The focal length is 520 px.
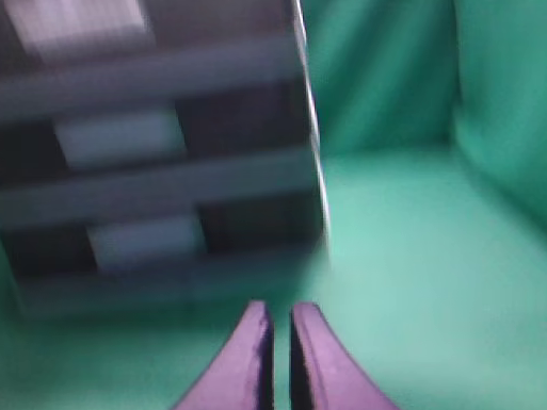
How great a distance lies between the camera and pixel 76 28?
1.133ft

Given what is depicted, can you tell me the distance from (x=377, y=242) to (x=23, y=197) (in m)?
0.294

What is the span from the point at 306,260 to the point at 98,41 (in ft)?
0.762

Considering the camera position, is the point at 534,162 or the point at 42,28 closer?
the point at 42,28

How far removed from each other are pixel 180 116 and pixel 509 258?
0.273m

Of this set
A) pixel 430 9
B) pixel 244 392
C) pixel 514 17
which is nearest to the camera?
pixel 244 392

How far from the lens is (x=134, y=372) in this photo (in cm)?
35.8

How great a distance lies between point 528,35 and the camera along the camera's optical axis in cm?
43.3

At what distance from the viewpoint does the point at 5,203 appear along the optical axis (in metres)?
0.426

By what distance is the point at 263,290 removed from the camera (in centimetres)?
41.3

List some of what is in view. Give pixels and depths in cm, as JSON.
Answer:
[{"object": "blurred cabinet", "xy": [150, 175], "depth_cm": 40.7}]

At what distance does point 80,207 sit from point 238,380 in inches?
14.66

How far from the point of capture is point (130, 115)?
37.8cm

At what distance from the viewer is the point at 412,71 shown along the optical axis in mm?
632

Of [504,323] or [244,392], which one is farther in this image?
[504,323]

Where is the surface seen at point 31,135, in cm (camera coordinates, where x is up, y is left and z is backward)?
(5.2, 17.9, -39.1)

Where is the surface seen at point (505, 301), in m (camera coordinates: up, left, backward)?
(-0.066, -0.159, -0.362)

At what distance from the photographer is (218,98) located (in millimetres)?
372
